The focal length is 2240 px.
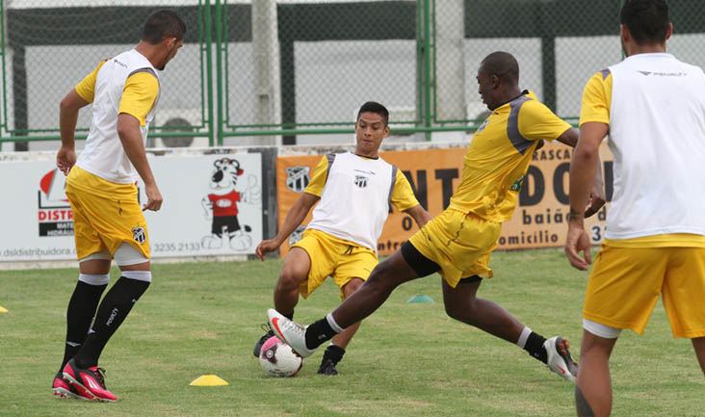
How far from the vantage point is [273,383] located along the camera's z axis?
12.5 metres

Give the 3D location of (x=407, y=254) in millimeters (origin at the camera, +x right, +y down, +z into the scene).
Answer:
(298, 248, 12031)

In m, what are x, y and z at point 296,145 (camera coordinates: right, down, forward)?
(-0.68, -0.75, 26.92)

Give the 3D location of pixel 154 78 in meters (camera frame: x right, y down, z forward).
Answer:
(-1.05, -0.69, 11.86)

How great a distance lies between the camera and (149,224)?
26031mm

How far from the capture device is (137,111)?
1151cm

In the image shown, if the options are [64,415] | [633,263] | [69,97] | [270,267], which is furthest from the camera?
[270,267]

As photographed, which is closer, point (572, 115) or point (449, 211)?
point (449, 211)

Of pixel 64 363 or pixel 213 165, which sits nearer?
pixel 64 363

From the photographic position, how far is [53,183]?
84.6ft

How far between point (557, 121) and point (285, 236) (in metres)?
3.01

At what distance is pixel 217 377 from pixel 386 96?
54.4ft

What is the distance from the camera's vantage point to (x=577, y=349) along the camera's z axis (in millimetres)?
14695

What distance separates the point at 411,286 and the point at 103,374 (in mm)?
10719

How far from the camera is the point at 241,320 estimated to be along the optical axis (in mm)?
18141

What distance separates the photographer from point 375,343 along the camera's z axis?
15.5 metres

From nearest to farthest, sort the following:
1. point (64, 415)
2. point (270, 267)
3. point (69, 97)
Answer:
point (64, 415)
point (69, 97)
point (270, 267)

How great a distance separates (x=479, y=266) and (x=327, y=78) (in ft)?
55.4

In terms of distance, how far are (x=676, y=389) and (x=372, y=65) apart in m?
17.7

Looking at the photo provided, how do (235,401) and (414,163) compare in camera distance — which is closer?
(235,401)

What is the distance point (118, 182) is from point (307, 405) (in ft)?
5.62

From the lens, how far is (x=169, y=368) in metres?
13.6

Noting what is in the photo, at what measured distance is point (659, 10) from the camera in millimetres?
8734
